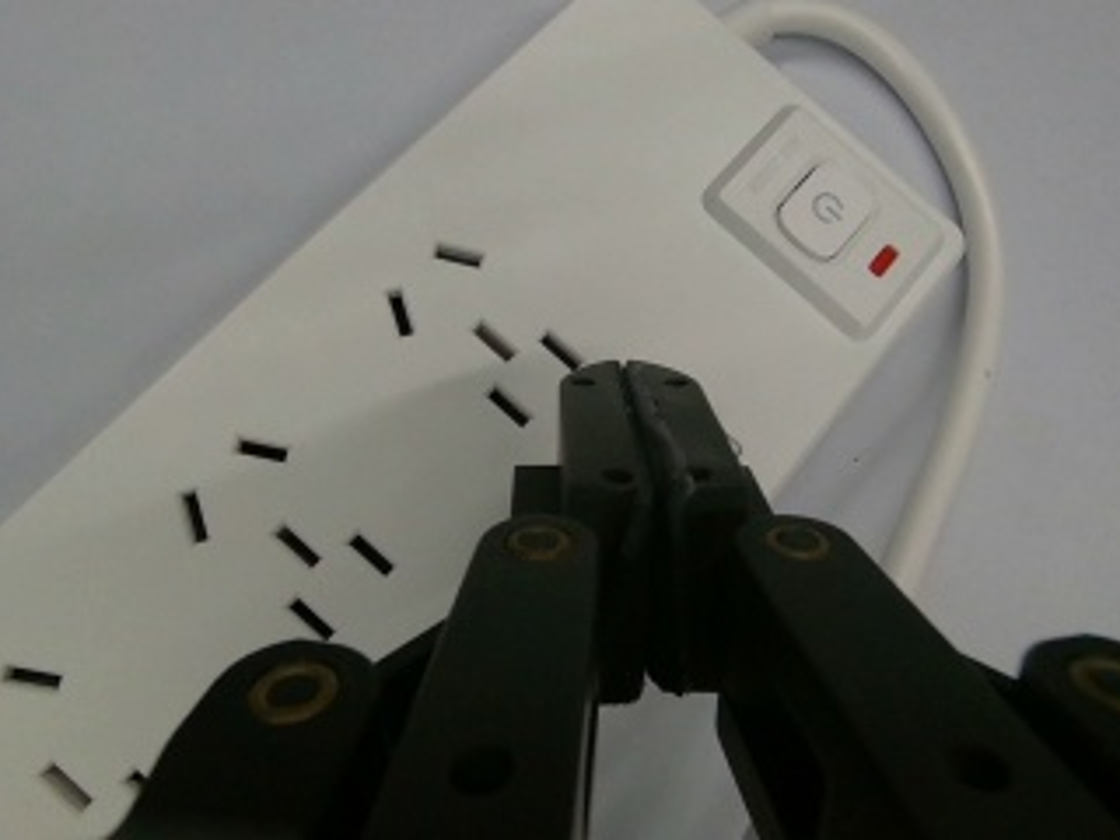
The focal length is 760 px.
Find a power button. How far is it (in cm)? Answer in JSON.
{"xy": [824, 211], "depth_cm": 13.4}
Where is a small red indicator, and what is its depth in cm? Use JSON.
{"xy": [887, 253], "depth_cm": 13.5}
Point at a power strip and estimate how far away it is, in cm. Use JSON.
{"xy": [635, 211], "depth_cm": 13.3}
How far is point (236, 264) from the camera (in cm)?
14.6
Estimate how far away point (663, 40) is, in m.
0.140
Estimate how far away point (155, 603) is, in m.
0.111
